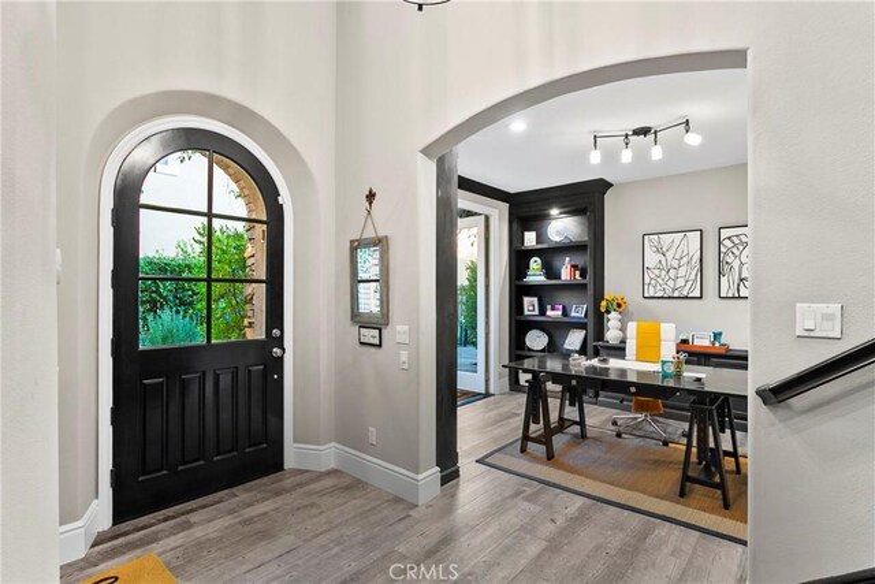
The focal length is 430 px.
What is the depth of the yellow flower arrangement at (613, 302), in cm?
549.2
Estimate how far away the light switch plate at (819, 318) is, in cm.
155.9
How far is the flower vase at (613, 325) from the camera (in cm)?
539.8
